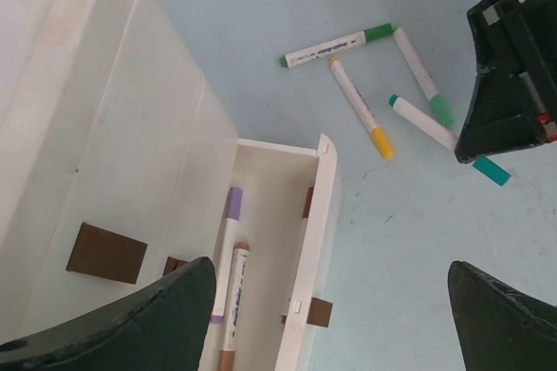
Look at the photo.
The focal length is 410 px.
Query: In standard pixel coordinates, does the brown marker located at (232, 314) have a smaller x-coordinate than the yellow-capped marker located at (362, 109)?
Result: Yes
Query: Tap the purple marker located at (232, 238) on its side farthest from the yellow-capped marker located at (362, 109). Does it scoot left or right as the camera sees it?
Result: Right
